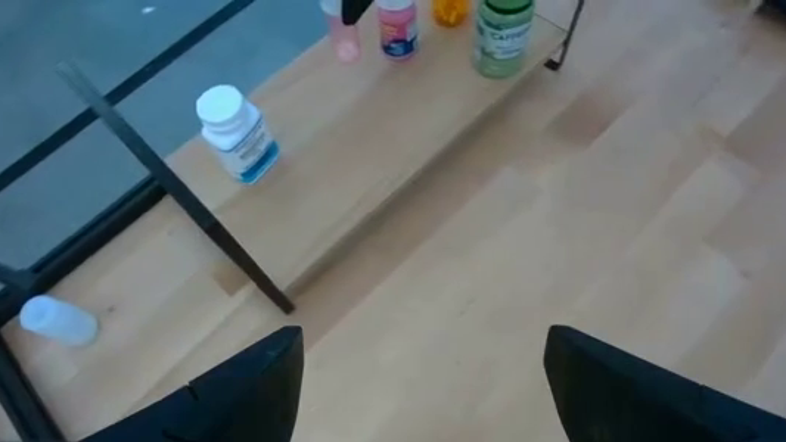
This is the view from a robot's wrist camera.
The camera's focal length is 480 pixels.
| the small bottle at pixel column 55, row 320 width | 36 millimetres |
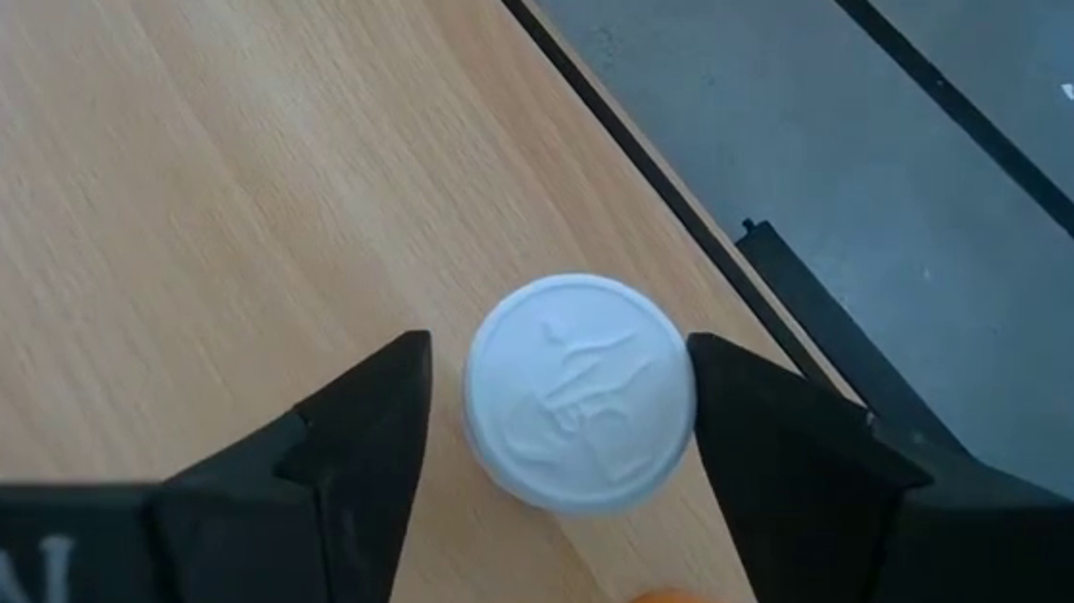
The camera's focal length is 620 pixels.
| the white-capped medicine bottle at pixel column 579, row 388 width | 35 millimetres |
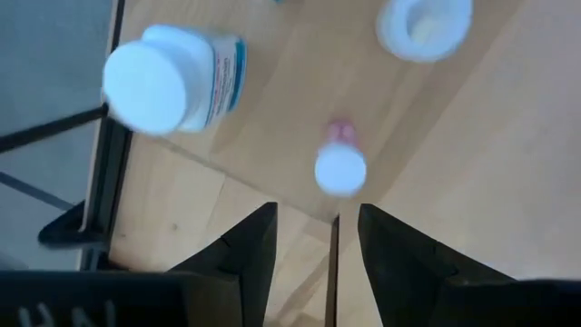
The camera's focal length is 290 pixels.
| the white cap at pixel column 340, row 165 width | 26 millimetres |
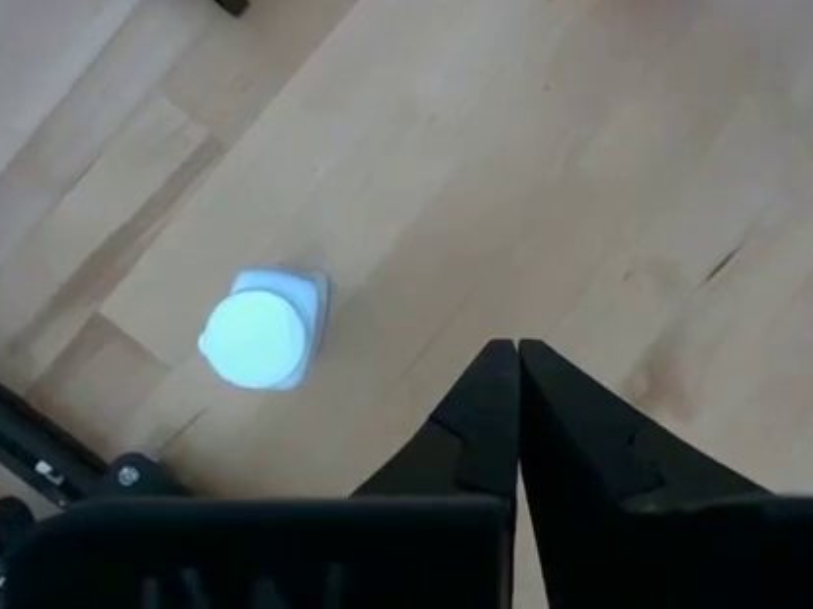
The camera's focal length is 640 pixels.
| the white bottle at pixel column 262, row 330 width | 43 millimetres |
